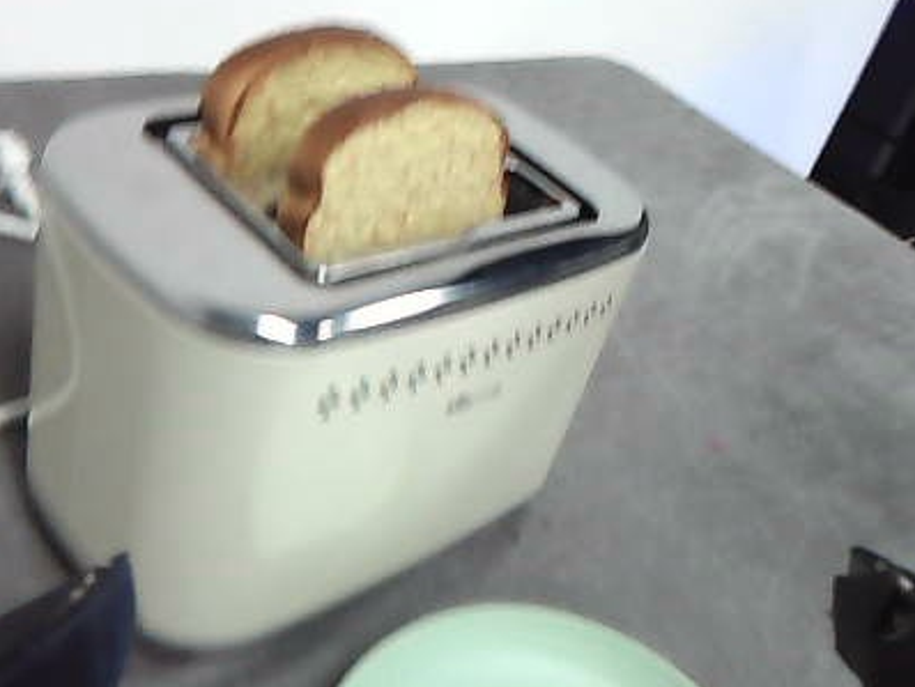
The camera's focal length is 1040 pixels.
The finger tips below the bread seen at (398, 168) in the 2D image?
yes
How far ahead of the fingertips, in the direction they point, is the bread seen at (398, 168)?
280 millimeters
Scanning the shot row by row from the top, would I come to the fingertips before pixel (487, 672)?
yes
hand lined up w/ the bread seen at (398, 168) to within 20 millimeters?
no
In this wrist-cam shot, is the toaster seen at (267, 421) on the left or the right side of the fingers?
left
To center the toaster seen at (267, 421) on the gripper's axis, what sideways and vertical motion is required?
76 millimeters to the left; 68 millimeters down
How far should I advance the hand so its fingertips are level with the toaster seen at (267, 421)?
213 millimeters
